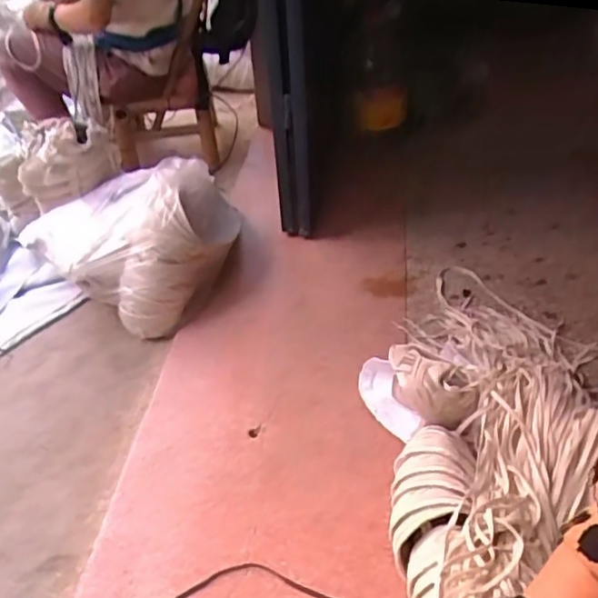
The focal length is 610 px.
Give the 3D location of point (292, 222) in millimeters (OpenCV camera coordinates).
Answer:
(-17, -197, 1556)

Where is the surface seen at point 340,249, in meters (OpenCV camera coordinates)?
(0.103, -0.123, 1.507)

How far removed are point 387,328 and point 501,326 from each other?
25.1 centimetres

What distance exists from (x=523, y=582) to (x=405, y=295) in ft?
2.68

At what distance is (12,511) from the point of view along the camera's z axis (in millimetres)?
1037

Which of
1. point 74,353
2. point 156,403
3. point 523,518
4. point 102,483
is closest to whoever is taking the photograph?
point 523,518

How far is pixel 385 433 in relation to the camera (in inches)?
43.88

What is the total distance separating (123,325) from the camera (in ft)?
4.42

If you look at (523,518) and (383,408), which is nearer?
(523,518)

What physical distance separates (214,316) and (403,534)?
0.72 meters

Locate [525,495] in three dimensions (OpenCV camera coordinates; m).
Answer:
(0.328, 0.284, 0.876)

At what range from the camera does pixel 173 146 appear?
204.9 centimetres

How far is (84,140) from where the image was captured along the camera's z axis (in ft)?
4.88

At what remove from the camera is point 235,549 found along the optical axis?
3.077 ft

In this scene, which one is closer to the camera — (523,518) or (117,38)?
(523,518)

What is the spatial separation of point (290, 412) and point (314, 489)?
17.9 centimetres

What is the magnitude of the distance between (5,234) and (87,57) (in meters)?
0.52

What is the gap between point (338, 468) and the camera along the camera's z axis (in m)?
1.06

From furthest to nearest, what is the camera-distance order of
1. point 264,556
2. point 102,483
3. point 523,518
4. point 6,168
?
1. point 6,168
2. point 102,483
3. point 264,556
4. point 523,518

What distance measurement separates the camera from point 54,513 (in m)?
1.02

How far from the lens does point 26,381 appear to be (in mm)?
1246

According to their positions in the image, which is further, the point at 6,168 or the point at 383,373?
the point at 6,168

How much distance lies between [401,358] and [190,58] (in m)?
1.04
